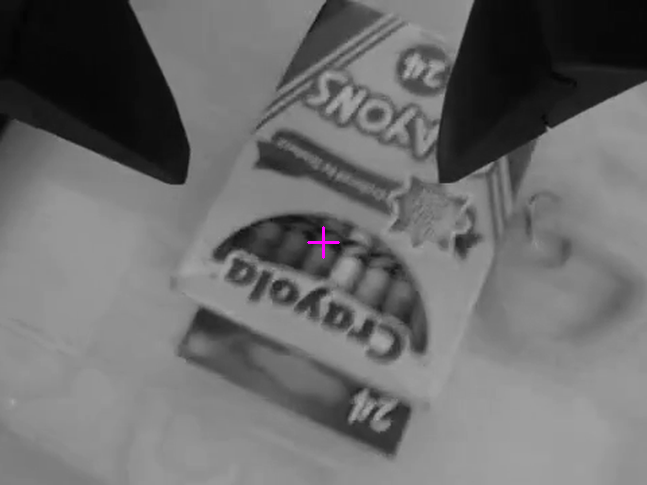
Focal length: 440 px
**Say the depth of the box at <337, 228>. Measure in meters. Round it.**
0.12

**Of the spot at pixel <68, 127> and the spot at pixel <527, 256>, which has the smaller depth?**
spot at pixel <68, 127>

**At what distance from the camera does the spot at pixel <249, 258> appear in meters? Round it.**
0.12

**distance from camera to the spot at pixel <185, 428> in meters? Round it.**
0.13

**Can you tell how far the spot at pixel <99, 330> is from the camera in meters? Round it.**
0.14

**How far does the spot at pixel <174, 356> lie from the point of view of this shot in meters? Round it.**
0.14

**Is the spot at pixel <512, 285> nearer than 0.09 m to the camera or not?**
No

